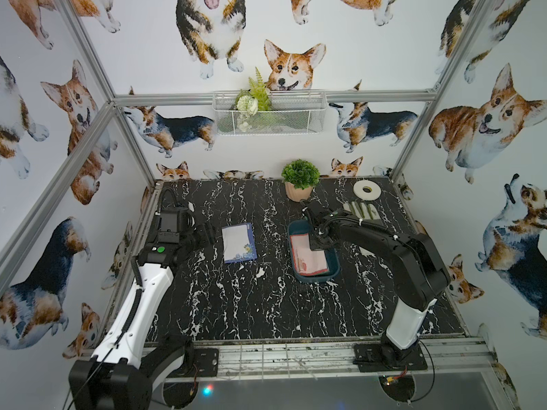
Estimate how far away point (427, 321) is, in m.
0.828
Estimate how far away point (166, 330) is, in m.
0.817
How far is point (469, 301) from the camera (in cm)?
84.9
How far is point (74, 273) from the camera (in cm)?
73.2
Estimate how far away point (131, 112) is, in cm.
99.2
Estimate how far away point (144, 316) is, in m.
0.452
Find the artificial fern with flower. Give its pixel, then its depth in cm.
(249, 102), 83.2 cm
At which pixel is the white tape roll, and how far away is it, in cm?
(364, 190), 118.9 cm
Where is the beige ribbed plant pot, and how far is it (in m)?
(299, 195), 1.107 m
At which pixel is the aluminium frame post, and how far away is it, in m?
(99, 72), 0.847 m
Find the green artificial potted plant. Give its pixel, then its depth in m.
(299, 177), 1.013 m
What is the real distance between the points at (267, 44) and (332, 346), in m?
0.979
